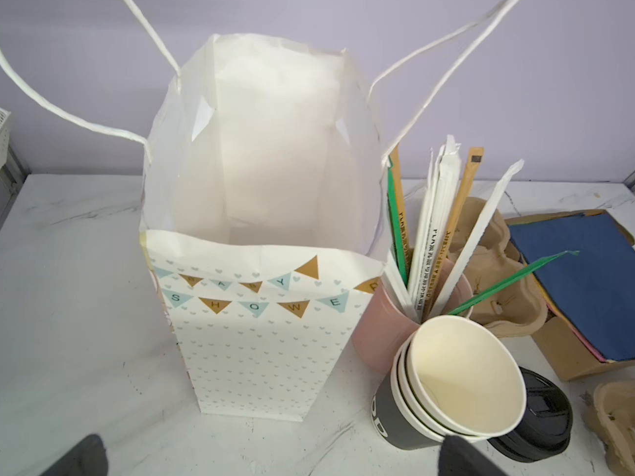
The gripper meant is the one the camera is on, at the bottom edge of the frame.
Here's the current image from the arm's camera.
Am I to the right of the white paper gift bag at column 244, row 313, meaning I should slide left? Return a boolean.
True

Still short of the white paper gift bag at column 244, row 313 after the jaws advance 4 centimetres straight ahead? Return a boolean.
True

